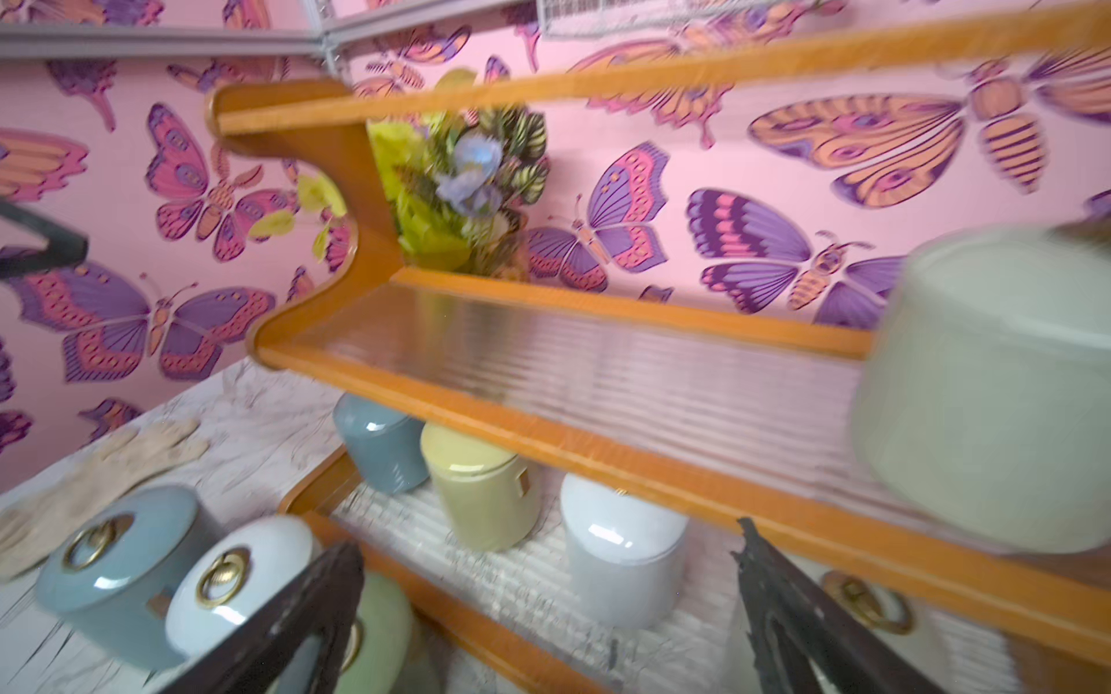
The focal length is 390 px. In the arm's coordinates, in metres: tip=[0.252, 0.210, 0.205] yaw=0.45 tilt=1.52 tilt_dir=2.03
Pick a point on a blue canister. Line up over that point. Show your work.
Blue canister: at (110, 579)
Spot straight below the gripper: (569, 677)
Offset right in the picture ~ -0.272 m
Offset up in the picture ~ 0.074 m
Picture right, in the arm's axes = (cos(yaw), sin(yaw)) = (cos(0.45), sin(0.45)) = (0.900, 0.435)
Picture up, in the arm's axes = (-sin(yaw), cos(yaw)) = (-0.435, 0.900)
Move = offset right * picture right + offset up * picture up = -0.272 * (0.900, 0.435) + 0.074 * (-0.435, 0.900) = (-0.277, -0.052) m
Target = tip + move = (0.252, 0.210) + (-0.277, -0.052) = (-0.025, 0.158) m
Distance to move = sqrt((-0.277)**2 + (-0.052)**2) = 0.282 m
Already lined up (within 0.02 m)? 0.282 >= 0.02, so no
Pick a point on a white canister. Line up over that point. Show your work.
White canister: at (981, 410)
Spot straight below the gripper: (569, 677)
Offset right in the picture ~ 0.130 m
Offset up in the picture ~ 0.034 m
Picture right, in the arm's axes = (cos(yaw), sin(yaw)) = (cos(0.45), sin(0.45)) = (0.900, 0.435)
Picture up, in the arm's axes = (-sin(yaw), cos(yaw)) = (-0.435, 0.900)
Move = offset right * picture right + offset up * picture up = 0.130 * (0.900, 0.435) + 0.034 * (-0.435, 0.900) = (0.102, 0.087) m
Target = tip + move = (0.252, 0.210) + (0.102, 0.087) = (0.354, 0.297) m
Distance to move = sqrt(0.102**2 + 0.087**2) = 0.134 m
Already lined up (within 0.02 m)? 0.134 >= 0.02, so no
